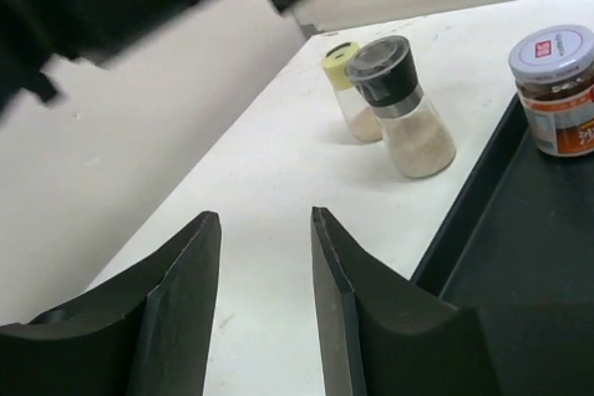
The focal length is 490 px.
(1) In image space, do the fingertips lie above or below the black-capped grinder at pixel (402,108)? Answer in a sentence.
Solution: The fingertips appear below the black-capped grinder at pixel (402,108) in the frame.
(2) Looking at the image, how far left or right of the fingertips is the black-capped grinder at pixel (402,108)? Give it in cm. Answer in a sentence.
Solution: The side offset from the fingertips to the black-capped grinder at pixel (402,108) works out to 11.7 centimeters to the right.
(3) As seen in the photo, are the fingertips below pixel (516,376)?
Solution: No.
